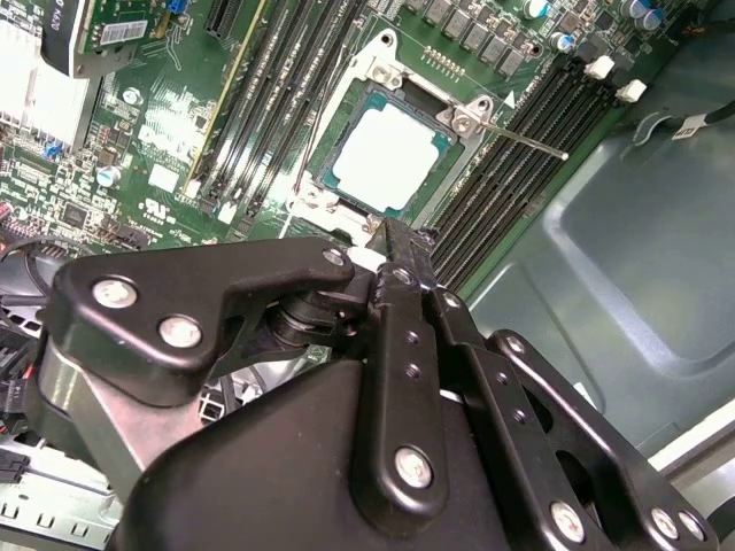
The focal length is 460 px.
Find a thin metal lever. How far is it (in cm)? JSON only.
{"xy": [524, 140], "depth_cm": 22.1}
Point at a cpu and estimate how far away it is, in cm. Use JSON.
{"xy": [392, 154], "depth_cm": 22.5}
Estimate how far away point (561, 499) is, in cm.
6.9
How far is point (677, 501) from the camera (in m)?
0.09
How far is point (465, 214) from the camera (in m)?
0.25
